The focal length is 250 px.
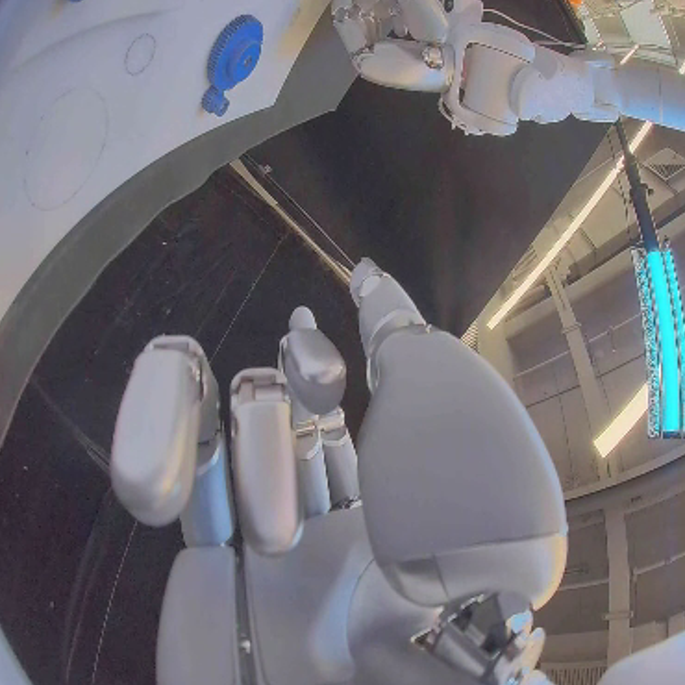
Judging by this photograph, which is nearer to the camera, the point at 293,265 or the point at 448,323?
the point at 293,265

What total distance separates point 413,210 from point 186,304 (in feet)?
3.291

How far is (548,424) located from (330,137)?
278.8cm

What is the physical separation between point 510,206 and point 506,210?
2.7 cm

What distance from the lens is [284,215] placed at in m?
0.918

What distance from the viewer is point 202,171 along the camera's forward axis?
0.892 feet

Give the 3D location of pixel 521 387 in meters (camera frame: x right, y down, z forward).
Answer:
(1.929, 0.382, 2.242)

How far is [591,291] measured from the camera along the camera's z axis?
1922mm

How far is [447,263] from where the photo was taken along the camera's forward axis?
124.7 cm

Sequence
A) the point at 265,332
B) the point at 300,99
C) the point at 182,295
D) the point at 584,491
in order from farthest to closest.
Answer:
1. the point at 584,491
2. the point at 265,332
3. the point at 182,295
4. the point at 300,99

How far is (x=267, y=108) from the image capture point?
307 mm

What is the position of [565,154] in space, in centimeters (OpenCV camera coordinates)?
(116.9, -85.3, 86.1)

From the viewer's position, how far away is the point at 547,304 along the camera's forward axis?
84.90 inches

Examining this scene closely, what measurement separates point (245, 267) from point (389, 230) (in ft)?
2.272

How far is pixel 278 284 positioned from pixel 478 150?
1019 millimetres

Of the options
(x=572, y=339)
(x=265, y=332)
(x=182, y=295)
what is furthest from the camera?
(x=572, y=339)

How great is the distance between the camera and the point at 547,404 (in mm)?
2035

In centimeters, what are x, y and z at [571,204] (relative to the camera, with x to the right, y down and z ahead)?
(271.0, -141.3, 204.4)

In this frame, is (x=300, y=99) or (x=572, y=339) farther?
(x=572, y=339)

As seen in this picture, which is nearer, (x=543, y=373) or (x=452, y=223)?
(x=452, y=223)

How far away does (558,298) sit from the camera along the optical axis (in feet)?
6.435

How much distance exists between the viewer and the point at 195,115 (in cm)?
18.3

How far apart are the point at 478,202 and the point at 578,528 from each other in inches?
82.92
